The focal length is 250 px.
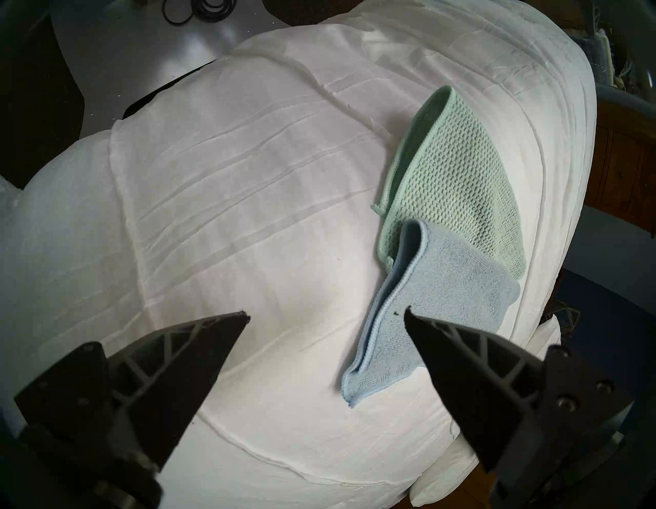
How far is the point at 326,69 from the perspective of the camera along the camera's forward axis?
26.0 centimetres

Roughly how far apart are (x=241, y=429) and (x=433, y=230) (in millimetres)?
192

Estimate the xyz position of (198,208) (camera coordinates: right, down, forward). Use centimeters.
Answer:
(-9.1, -2.9, 17.4)

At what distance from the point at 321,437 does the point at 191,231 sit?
19.4 centimetres

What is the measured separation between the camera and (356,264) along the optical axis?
0.172 metres

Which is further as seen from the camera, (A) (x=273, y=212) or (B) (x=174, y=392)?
(A) (x=273, y=212)

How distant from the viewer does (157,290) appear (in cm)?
15.0

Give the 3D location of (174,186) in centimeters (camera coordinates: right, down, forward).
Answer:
(-11.7, -4.9, 18.5)

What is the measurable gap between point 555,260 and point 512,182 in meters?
0.487

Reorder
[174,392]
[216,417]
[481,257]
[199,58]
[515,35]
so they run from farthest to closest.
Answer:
[199,58]
[515,35]
[481,257]
[216,417]
[174,392]

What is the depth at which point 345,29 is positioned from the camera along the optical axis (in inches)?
12.26

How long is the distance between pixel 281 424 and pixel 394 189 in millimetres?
193

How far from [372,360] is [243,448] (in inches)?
4.45

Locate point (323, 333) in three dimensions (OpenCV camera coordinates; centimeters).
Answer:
(0.0, 5.7, 16.6)

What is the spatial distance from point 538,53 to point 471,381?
52.6 centimetres

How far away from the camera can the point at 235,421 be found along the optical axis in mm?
147

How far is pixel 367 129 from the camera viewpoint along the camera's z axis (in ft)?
0.708

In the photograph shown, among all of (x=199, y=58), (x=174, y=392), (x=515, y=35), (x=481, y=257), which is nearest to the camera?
(x=174, y=392)

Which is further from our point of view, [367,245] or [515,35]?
[515,35]

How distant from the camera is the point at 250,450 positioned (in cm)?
15.7

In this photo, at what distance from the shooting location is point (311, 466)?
206mm

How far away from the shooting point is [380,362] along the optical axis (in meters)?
0.198

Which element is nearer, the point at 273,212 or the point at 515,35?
the point at 273,212
